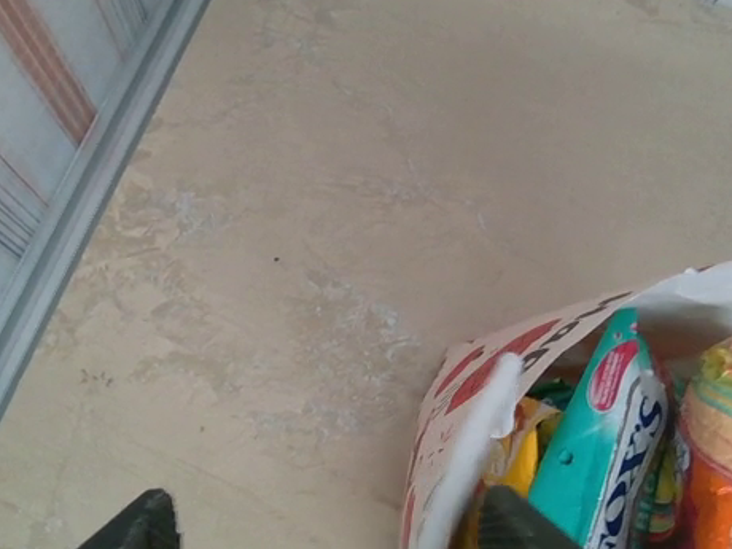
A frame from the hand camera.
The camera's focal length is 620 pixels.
Seen from the camera, of the spot at pixel (686,15) and the spot at pixel (403,341) the further one is the spot at pixel (686,15).
The camera is separated from the spot at pixel (309,511) by 15 inches.
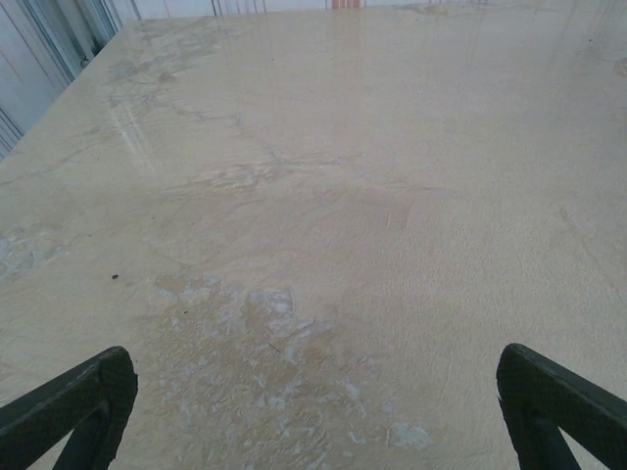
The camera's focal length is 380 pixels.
Seen from the camera, of the spot at pixel (626,324) and the spot at pixel (519,217) the further one is the spot at pixel (519,217).
The camera is separated from the spot at pixel (384,388) by 6 inches.
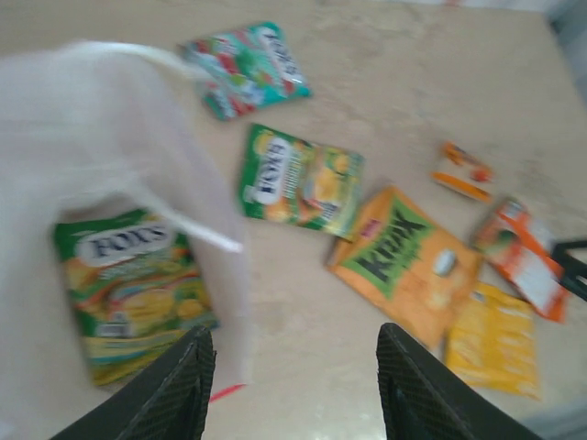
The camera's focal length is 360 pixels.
Seen from the camera, of the spot at pixel (249,61) and the spot at pixel (34,423) the further one is the spot at pixel (249,61).
The camera is separated from the spot at pixel (156,126) by 18 inches.
